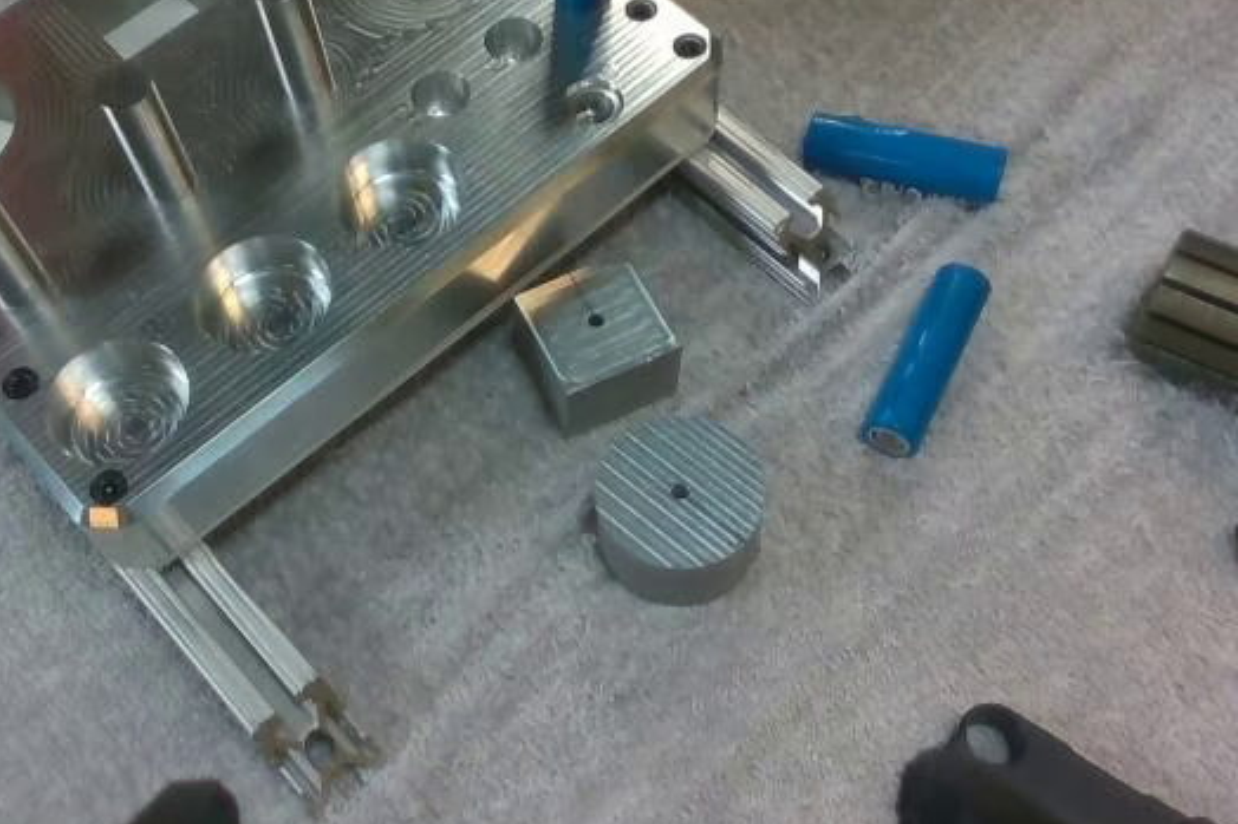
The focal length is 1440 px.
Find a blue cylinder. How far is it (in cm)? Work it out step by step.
Location: (936, 341)
Edges: (886, 451), (968, 268)
Size in the image = √((968 - 886)² + (451 - 268)²) = 201 px
Physical size ≈ 6.6 cm
Depth = focal length · physical size / size in the image = 1440 · 6.6 / 201 = 47.3 cm
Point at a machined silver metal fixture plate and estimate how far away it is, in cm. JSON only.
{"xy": [289, 135], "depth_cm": 44.9}
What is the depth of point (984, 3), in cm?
52.5
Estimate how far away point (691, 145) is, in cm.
47.3
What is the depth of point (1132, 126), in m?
0.49
